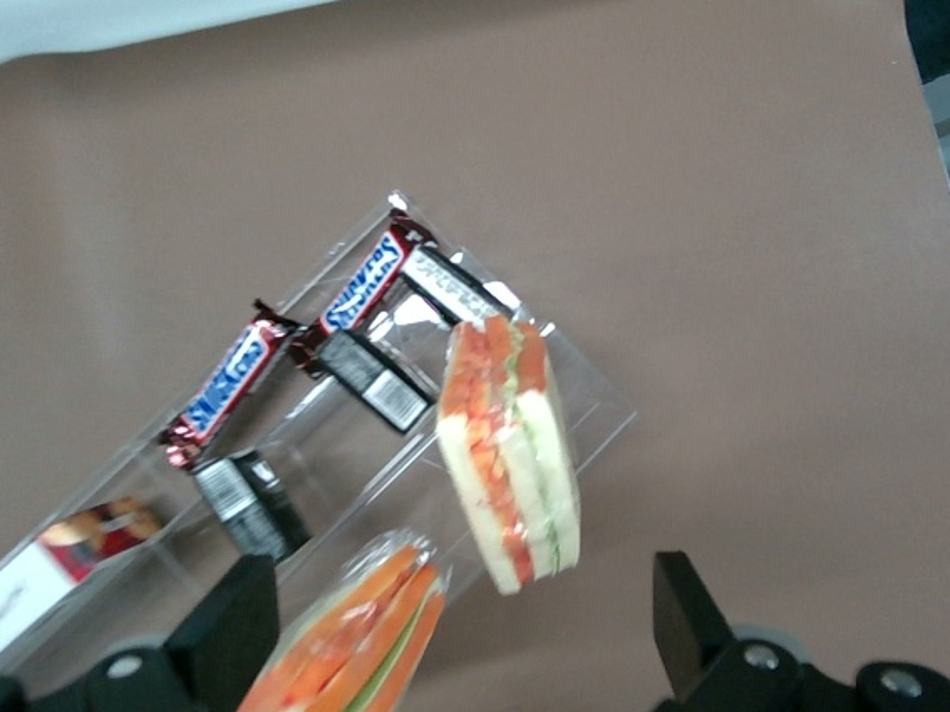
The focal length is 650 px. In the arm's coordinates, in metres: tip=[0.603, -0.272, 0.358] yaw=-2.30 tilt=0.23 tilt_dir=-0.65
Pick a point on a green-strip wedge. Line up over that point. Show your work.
Green-strip wedge: pixel (345, 647)
Where the gripper would land: (499, 485)
Offset right in the picture ≈ -0.069 m
Offset up in the picture ≈ -0.070 m
Picture right, in the arm's axes = (cos(yaw), sin(yaw)) = (cos(-2.30), sin(-2.30)) = (-0.666, -0.746)
Picture up, in the arm's axes = (-sin(yaw), cos(yaw)) = (0.746, -0.666)
Move = offset right × picture right + offset up × picture up = -0.069 × (-0.666, -0.746) + (-0.070) × (0.746, -0.666) = (-0.006, 0.098) m
Target = tip + move = (0.603, -0.272) + (-0.006, 0.098) = (0.597, -0.174) m
Length of the move = √((-0.006)² + 0.098²) = 0.098 m
Lined up before moving (within 0.02 m)? 0.098 ≥ 0.02, so no
